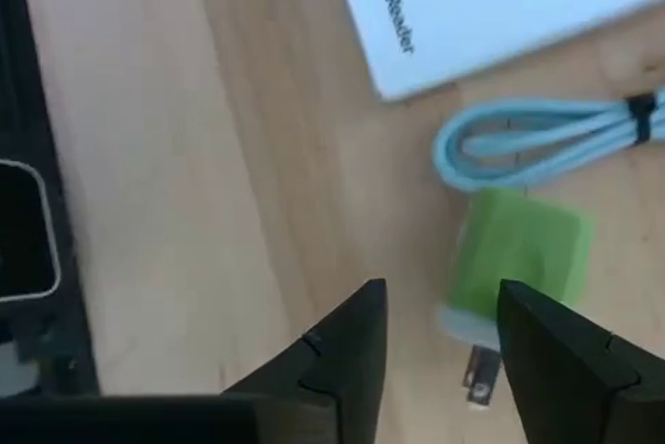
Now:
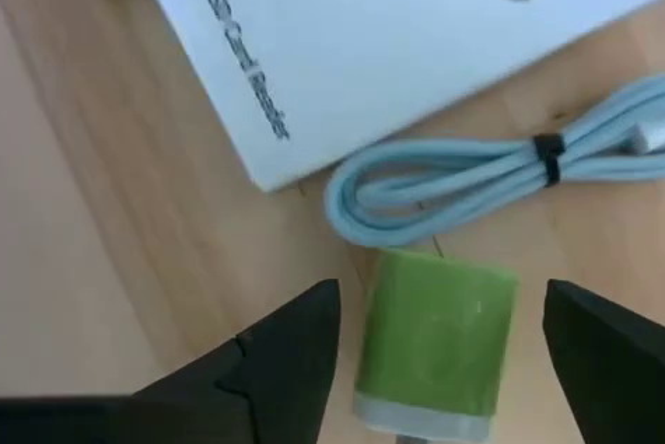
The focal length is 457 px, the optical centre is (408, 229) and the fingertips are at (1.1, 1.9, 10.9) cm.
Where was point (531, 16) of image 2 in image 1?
out of view
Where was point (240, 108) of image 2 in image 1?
[375, 21]
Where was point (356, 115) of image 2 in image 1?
[474, 39]
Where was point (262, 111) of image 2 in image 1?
[393, 26]
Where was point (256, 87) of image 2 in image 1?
[391, 6]
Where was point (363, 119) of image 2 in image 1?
[479, 43]
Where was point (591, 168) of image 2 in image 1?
out of view
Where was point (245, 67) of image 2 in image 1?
out of view
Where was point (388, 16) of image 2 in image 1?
out of view
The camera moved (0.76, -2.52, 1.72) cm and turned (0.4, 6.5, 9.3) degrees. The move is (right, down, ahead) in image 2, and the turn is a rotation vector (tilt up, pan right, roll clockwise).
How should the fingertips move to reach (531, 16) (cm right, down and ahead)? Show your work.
Same point in image 1: out of view, so can't triangulate
Depth ≈ 10.8 cm
Right of the camera = (x - centre x) · depth / focal length = (531 - 408) · 10.8 / 457 = 2.9 cm
Down from the camera = (y - centre y) · depth / focal length = (16 - 229) · 10.8 / 457 = -5.0 cm
From the fingertips = (right, down, depth) - fingertips = (2.9, -5.0, 10.8) - (1.1, 1.9, 10.9) = (1.8, -6.9, -0.1) cm
Between the fingers? no
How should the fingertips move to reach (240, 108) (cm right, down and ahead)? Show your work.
Same point in image 1: (375, 21)
Lens distortion: small
Without the rotation = (375, 21) rotated by (-0.4, -6.5, -9.3) degrees = (289, 33)
Disparity in y = 33 - 108 = -75 px
Pixels from centre = 33 - 229 = -196 px
Depth = (focal length · move down - pixels from centre · move ahead) / disparity = (457 · (-2.52) - (-196) · 1.72) / (-75) = (-1151.64 - (-337.12)) / (-75) = -814.52 / (-75) = 10.9 cm
Right of the camera = (x - centre x) · depth / focal length = (240 - 408) · 10.9 / 457 = -4.0 cm
Down from the camera = (y - centre y) · depth / focal length = (108 - 229) · 10.9 / 457 = -2.9 cm
From the fingertips = (right, down, depth) - fingertips = (-4.0, -2.9, 10.9) - (1.1, 1.9, 10.9) = (-5.1, -4.8, 0.0) cm
Between the fingers? no
